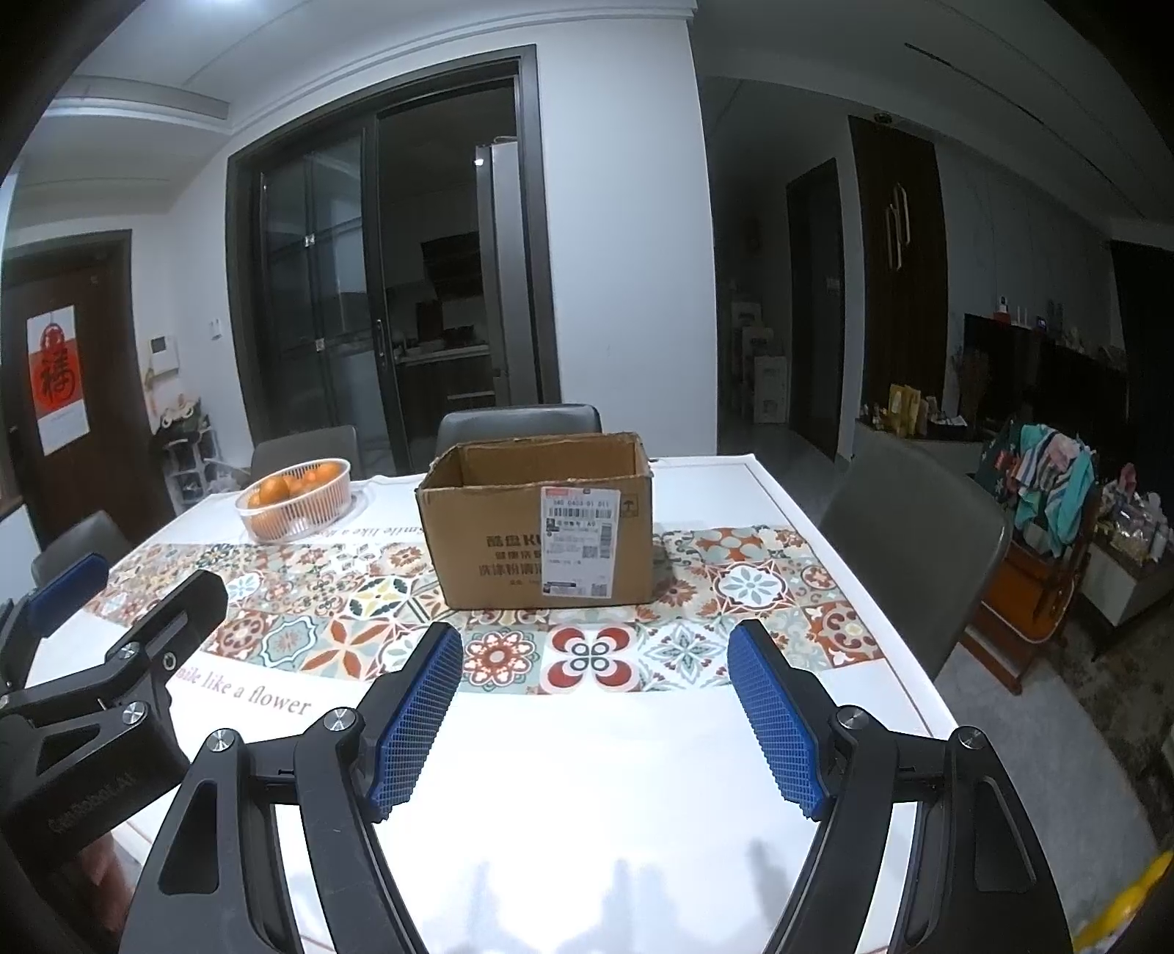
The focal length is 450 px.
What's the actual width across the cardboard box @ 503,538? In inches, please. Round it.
9 inches

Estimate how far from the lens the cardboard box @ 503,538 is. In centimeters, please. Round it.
44 centimeters

